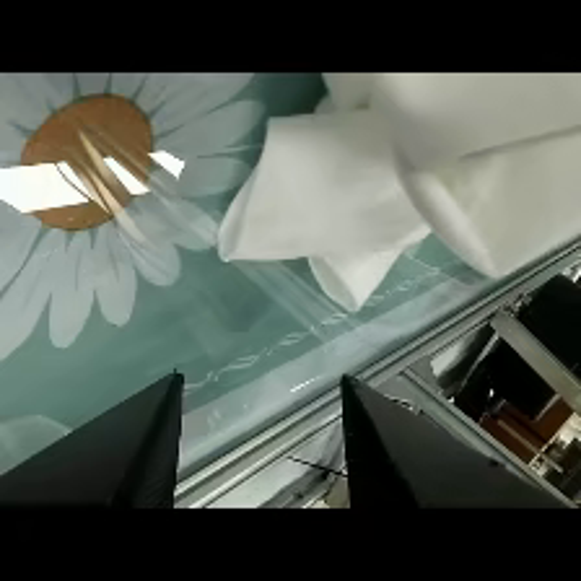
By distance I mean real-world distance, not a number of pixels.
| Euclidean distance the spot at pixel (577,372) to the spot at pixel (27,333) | 51 cm |
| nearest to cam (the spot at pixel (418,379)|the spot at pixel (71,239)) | the spot at pixel (71,239) |
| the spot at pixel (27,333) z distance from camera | 17 cm |
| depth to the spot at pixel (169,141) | 17 cm |
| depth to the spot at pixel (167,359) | 24 cm |
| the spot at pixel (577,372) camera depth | 55 cm |
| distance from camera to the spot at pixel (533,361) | 55 cm |
